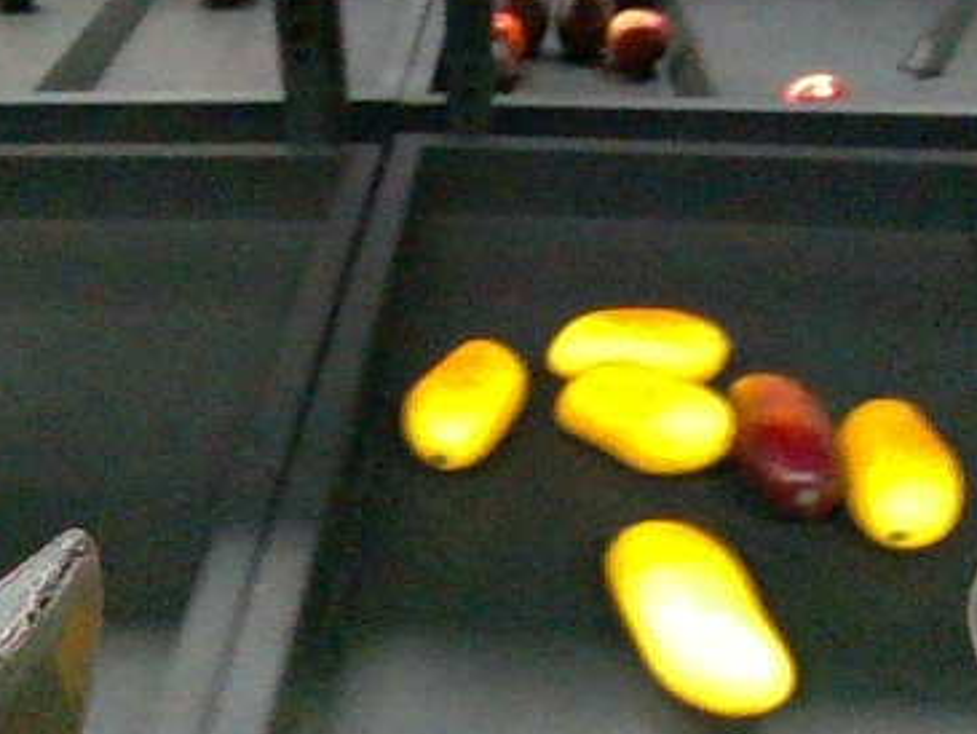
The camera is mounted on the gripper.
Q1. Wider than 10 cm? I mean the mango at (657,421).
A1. Nope.

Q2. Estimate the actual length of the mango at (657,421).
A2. 11.5 cm.

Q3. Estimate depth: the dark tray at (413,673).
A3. 57.4 cm.

